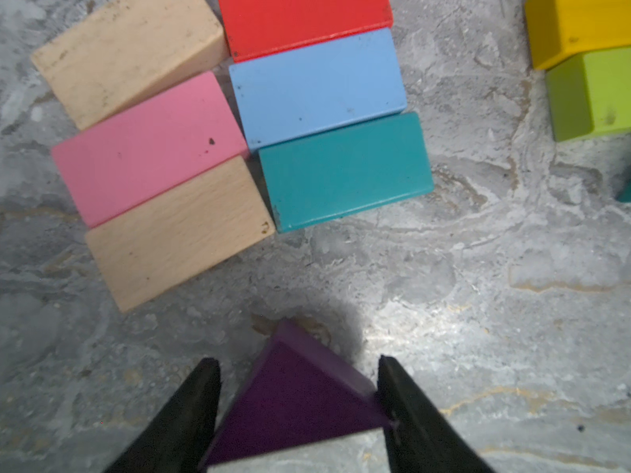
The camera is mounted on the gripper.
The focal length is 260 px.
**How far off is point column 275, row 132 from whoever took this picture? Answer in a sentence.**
It's about 9.3 cm away.

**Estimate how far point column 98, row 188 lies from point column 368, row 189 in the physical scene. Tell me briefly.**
Roughly 9.4 cm.

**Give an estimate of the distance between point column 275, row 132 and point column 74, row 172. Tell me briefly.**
Looks like 6.9 cm.

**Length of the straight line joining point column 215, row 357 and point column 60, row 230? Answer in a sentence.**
It comes to 7.6 cm.

